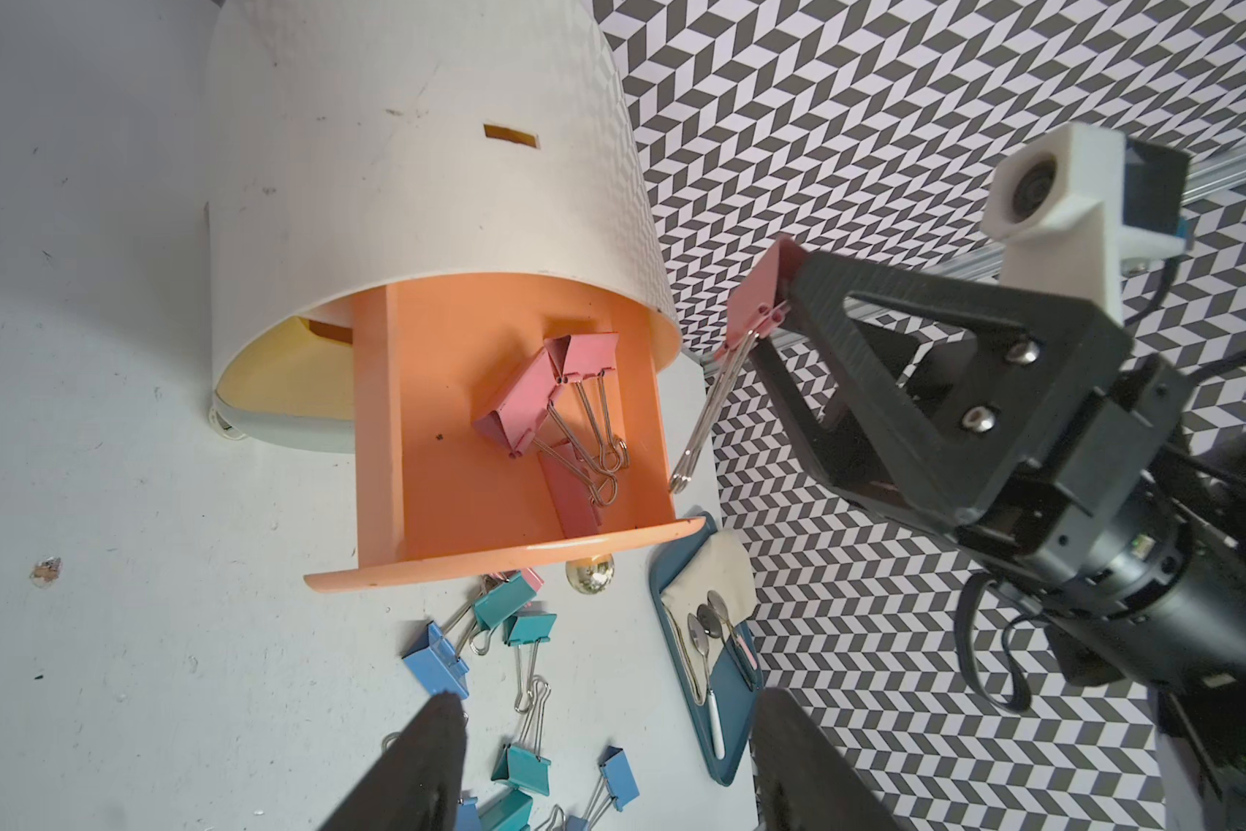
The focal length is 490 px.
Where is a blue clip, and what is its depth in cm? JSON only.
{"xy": [435, 661], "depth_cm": 35.8}
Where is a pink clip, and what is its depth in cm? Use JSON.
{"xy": [512, 421], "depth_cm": 23.3}
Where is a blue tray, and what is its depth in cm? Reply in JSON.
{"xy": [737, 701], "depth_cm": 74.4}
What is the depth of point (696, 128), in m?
0.524
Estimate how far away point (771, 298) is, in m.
0.159
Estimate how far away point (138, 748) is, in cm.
24.4
